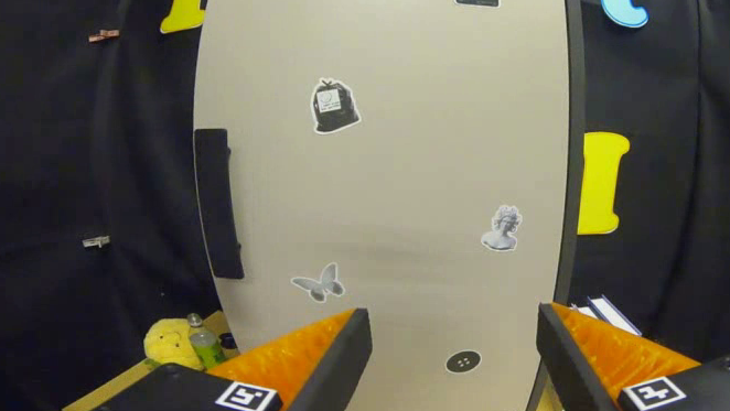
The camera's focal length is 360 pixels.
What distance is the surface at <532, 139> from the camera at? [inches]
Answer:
about 10.6in
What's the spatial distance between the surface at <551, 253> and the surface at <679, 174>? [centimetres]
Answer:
about 65.5cm
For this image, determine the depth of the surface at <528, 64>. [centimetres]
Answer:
about 25.3cm
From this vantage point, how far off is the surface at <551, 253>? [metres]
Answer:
about 0.297m
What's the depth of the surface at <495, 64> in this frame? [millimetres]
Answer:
about 256mm
